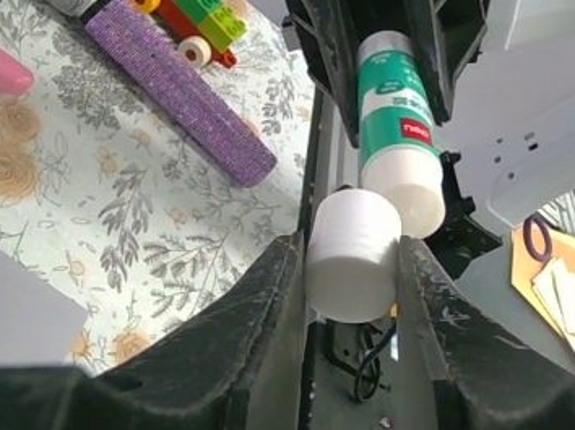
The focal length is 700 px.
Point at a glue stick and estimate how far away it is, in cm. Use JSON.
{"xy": [400, 166], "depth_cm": 15.9}
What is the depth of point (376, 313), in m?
0.14
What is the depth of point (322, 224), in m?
0.14
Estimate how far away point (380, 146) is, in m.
0.17
